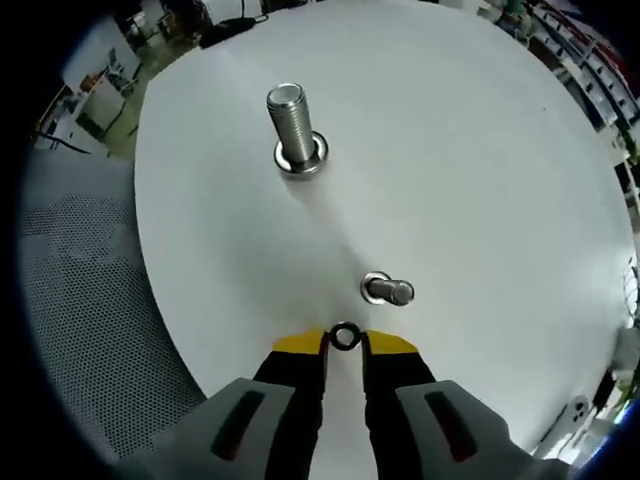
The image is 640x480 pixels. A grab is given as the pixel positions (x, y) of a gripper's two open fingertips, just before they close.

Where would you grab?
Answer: [[247, 143], [344, 123]]

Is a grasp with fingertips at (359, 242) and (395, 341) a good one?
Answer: Yes

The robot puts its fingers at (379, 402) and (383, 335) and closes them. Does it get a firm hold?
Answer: No

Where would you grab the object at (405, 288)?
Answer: [[377, 322], [388, 259]]

